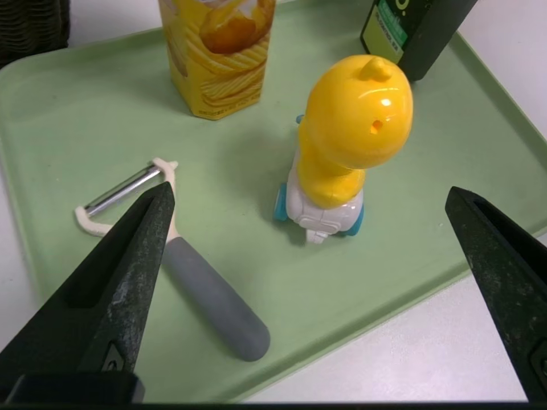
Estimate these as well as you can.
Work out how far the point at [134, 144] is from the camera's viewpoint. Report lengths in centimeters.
Approximately 26.2 cm.
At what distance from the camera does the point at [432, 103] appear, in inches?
That's 12.3 in.
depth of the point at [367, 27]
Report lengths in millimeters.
316 mm.
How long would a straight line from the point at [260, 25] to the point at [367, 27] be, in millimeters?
About 146 mm apart.
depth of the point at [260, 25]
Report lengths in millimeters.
Roughly 213 mm.
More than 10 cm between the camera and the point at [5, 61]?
Yes
